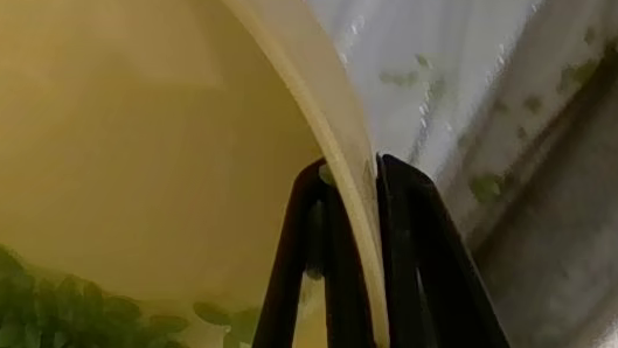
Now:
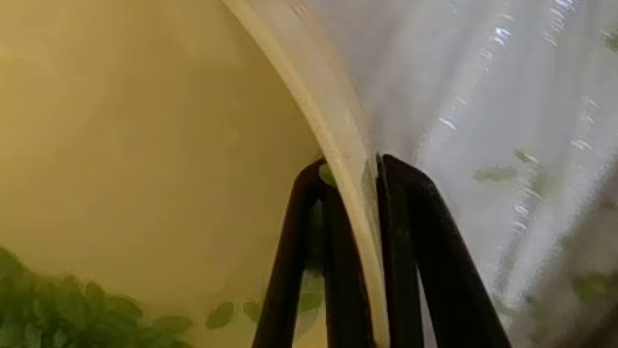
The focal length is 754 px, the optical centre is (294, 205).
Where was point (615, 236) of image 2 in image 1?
[507, 136]
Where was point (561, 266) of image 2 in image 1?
[459, 166]
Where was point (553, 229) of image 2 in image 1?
[451, 129]
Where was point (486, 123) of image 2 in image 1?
[389, 28]
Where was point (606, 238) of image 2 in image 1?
[499, 139]
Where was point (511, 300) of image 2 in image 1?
hidden
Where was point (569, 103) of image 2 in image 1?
[463, 8]
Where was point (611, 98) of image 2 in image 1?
[500, 4]
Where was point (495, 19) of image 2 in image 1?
out of view
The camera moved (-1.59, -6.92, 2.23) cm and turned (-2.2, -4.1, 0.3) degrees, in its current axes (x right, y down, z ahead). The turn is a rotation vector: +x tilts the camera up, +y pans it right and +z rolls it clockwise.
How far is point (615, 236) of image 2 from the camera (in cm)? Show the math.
In image 1: (507, 136)
Lens distortion: small
Corrected for the turn = (507, 136) rotated by (2.2, 4.1, -0.3) degrees = (567, 103)
Disparity in y = 103 - 236 = -133 px
Pixels from centre = 103 - 205 = -102 px
Depth = (focal length * move down - pixels from centre * move ahead) / disparity = (754 * (-6.92) - (-102) * 2.23) / (-133) = (-5217.68 - (-227.46)) / (-133) = -4990.22 / (-133) = 37.5 cm
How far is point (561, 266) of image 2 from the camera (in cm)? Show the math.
In image 1: (459, 166)
Lens distortion: small
Corrected for the turn = (459, 166) rotated by (2.2, 4.1, -0.3) degrees = (517, 135)
Disparity in y = 135 - 266 = -131 px
Pixels from centre = 135 - 205 = -70 px
Depth = (focal length * move down - pixels from centre * move ahead) / disparity = (754 * (-6.92) - (-70) * 2.23) / (-131) = (-5217.68 - (-156.1)) / (-131) = -5061.58 / (-131) = 38.6 cm
